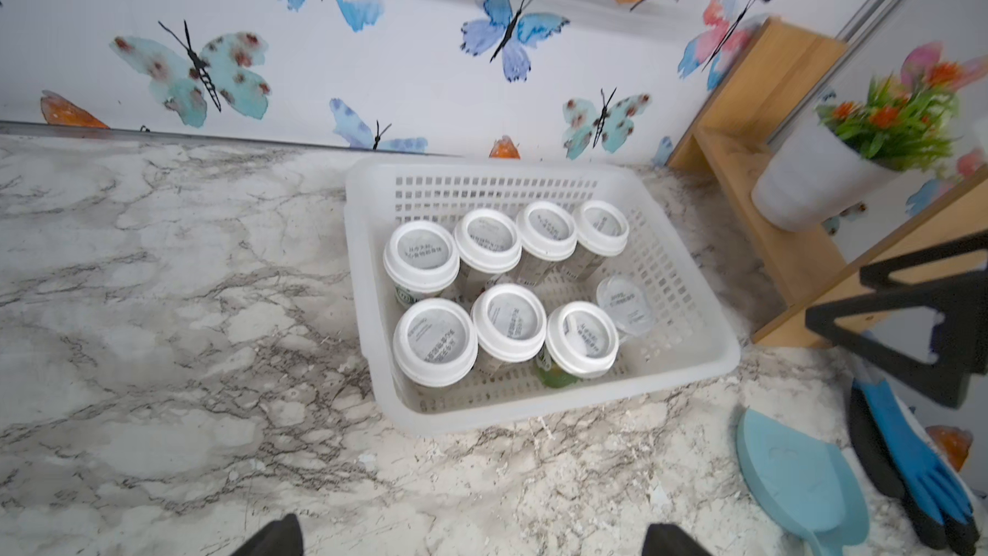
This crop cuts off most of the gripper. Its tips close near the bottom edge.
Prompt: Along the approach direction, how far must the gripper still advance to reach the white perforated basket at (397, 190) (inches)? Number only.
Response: 13.4

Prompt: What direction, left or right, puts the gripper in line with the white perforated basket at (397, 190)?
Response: left

